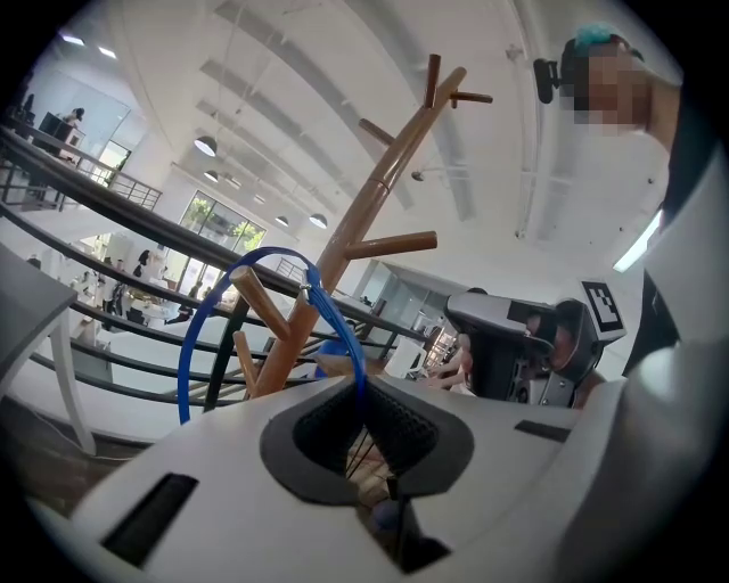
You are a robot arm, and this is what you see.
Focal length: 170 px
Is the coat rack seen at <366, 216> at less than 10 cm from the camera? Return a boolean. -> false
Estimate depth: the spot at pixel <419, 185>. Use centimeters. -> 314.6 cm
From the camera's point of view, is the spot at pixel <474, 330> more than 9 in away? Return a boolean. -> false
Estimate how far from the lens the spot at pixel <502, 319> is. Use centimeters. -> 12.2 cm
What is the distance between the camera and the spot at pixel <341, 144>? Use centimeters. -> 301.5 cm
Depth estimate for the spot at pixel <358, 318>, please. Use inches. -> 47.2 in
